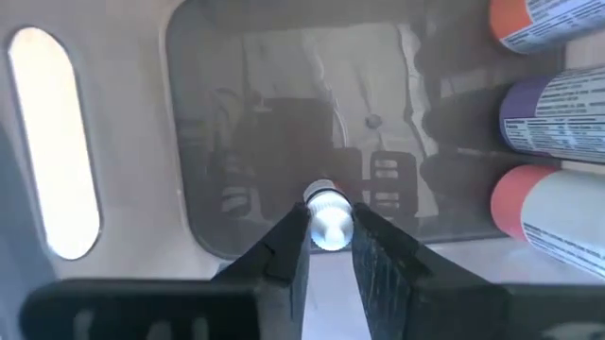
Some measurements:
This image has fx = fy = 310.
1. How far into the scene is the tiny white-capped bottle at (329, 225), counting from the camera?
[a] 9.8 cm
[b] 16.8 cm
[a] 9.8 cm
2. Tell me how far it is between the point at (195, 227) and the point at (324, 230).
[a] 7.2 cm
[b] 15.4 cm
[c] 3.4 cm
[a] 7.2 cm
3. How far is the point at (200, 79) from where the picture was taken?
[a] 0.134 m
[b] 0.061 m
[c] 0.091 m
[a] 0.134 m
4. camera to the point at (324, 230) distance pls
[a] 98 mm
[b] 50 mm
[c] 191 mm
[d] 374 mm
[a] 98 mm
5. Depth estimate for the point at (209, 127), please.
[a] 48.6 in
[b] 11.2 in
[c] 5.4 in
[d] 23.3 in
[c] 5.4 in
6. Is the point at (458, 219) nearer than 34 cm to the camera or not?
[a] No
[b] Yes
[b] Yes
